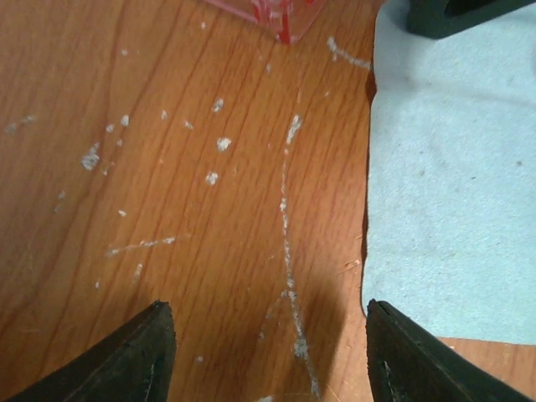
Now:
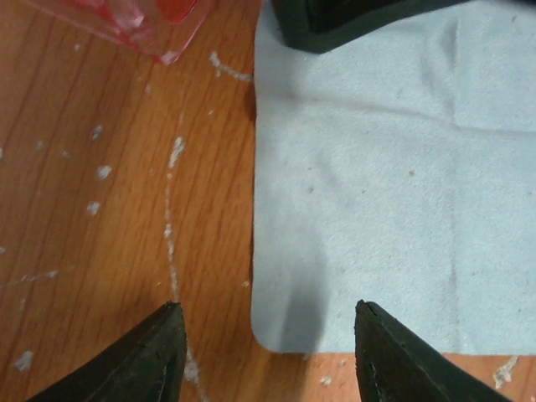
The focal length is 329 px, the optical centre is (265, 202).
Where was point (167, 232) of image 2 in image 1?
[282, 206]
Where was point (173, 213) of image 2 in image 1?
[289, 188]
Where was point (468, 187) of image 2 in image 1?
out of view
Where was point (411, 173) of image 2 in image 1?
[519, 163]
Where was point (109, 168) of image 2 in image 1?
[229, 141]
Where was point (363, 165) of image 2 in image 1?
[472, 152]
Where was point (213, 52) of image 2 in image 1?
[331, 37]
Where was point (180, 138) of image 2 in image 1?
[297, 116]
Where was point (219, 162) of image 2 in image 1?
[335, 141]
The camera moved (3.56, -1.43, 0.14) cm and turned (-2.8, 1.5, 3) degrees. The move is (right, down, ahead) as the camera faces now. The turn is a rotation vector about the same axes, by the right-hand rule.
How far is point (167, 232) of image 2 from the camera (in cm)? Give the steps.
In image 1: (282, 206)
Lens distortion: small
With the camera's turn undone = (282, 206) rotated by (2.8, -1.5, -3) degrees = (273, 189)
Shift in x = 273 - 167 = 106 px
Pixels from centre = 273 - 265 = 8 px
Depth = (focal length · move right - pixels from centre · move ahead) / shift = (329 · 3.56 - 8 · 0.14) / 106 = (1171.24 - 1.12) / 106 = 1170.12 / 106 = 11.0 cm
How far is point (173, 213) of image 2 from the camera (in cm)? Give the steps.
In image 1: (289, 188)
Lens distortion: small
With the camera's turn undone = (289, 188) rotated by (2.8, -1.5, -3) degrees = (279, 171)
Shift in x = 279 - 173 = 106 px
Pixels from centre = 279 - 265 = 14 px
Depth = (focal length · move right - pixels from centre · move ahead) / shift = (329 · 3.56 - 14 · 0.14) / 106 = (1171.24 - 1.96) / 106 = 1169.28 / 106 = 11.0 cm
